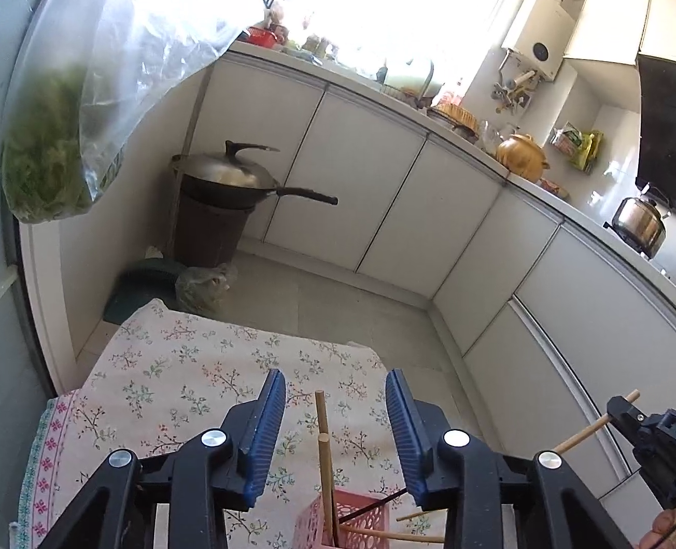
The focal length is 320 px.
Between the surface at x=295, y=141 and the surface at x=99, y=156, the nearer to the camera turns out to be the surface at x=99, y=156.
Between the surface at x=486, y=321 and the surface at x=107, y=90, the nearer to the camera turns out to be the surface at x=107, y=90.
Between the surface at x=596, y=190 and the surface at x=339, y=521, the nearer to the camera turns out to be the surface at x=339, y=521.
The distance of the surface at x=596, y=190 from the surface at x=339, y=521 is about 1.765 metres.
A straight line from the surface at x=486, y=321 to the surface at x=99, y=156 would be 1.193 metres long.
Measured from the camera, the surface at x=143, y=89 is 0.142 metres away.
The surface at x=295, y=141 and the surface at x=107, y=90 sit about 0.983 metres from each other.
